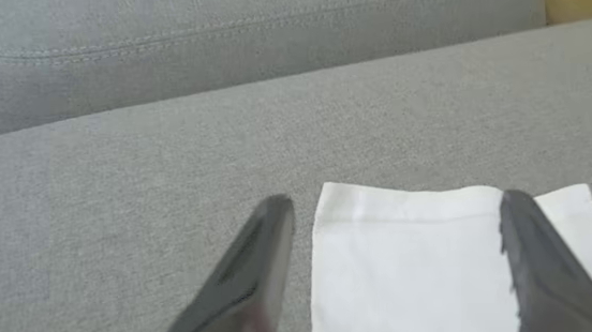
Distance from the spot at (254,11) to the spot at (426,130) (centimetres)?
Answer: 21.6cm
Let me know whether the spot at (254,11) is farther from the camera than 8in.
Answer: yes
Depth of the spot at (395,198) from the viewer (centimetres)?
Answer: 24.4cm
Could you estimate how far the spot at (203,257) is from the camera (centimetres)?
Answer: 23.4cm
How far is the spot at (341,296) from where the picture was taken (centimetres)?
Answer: 21.2cm
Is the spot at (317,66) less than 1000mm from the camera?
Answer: yes
